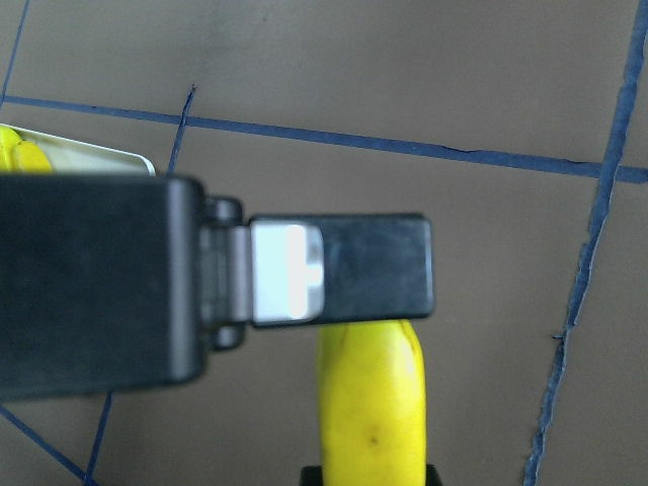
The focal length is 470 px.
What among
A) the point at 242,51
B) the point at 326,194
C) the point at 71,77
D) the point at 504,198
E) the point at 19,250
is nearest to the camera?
the point at 19,250

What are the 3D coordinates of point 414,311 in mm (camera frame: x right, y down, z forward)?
(18, 14, 96)

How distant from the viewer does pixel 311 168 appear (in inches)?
16.18

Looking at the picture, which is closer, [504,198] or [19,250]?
[19,250]

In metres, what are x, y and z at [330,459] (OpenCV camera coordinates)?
(0.001, 0.060, 0.129)

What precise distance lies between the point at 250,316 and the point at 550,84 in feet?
1.039

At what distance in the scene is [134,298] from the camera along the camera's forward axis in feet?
0.235

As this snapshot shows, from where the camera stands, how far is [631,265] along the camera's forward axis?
28.7cm

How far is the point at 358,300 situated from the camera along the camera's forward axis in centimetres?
9.3

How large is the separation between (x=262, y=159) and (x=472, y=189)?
0.646 feet

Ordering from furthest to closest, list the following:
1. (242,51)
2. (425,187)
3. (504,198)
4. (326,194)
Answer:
(242,51)
(326,194)
(425,187)
(504,198)

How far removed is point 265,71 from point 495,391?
0.345 metres

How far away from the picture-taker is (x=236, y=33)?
1.571 feet

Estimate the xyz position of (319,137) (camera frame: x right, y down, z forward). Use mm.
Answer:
(-5, -91, 411)

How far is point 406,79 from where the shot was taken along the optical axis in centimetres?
37.8

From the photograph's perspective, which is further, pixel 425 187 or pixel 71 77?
pixel 71 77

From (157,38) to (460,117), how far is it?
0.377m

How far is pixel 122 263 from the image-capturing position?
0.235 ft

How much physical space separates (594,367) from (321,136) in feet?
0.884

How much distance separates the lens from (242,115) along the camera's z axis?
1.508 ft

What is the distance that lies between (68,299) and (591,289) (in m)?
0.307

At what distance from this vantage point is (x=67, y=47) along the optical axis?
62.8 centimetres

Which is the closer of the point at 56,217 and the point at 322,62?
the point at 56,217
